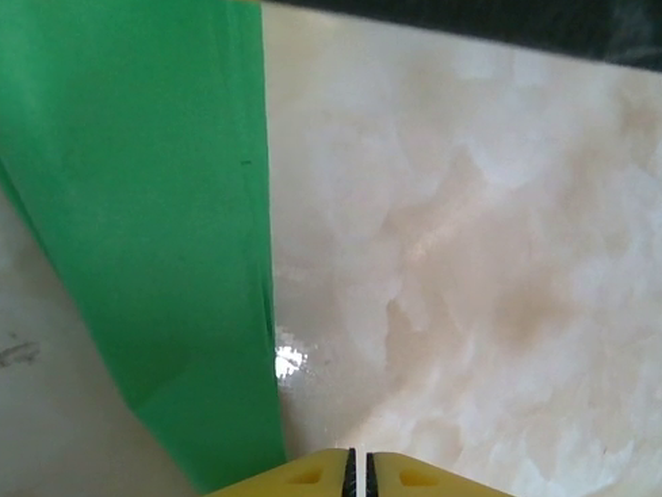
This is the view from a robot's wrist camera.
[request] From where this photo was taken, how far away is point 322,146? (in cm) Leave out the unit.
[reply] 10.0
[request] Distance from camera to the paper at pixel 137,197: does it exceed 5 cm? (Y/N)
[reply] Y.
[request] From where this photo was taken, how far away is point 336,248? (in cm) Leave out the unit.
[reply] 10.3
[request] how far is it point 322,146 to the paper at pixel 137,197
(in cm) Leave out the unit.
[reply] 3.5
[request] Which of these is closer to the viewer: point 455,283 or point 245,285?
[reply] point 245,285
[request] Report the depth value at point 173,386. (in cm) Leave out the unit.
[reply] 8.8
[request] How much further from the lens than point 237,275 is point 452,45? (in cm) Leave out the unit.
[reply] 2.3
